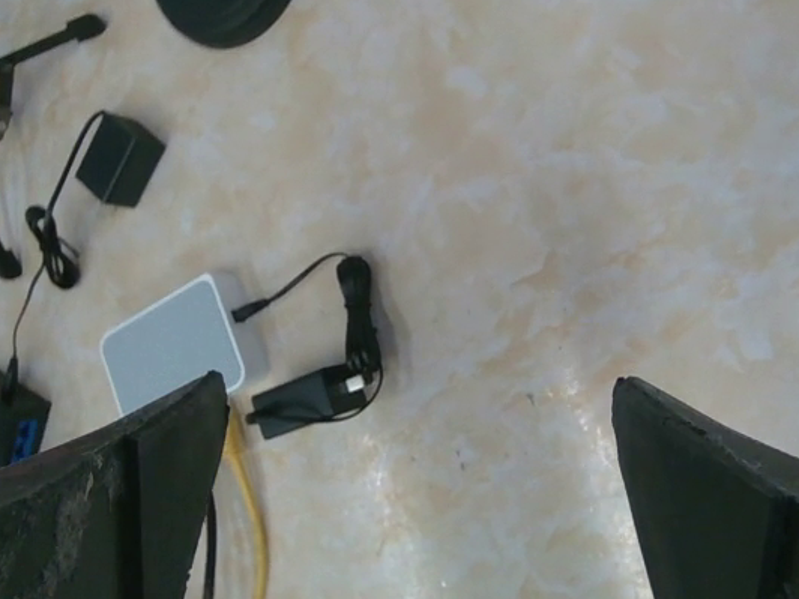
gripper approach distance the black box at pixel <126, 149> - 248 millimeters
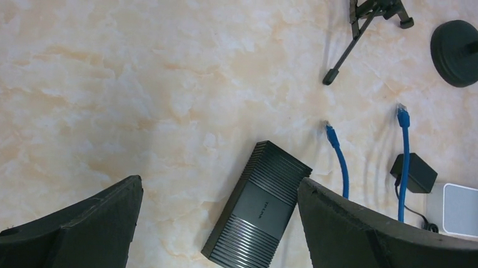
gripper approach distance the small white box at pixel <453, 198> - 110 millimeters
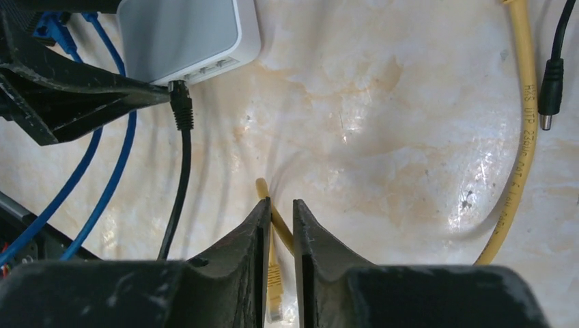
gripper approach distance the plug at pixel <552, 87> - 41 millimeters
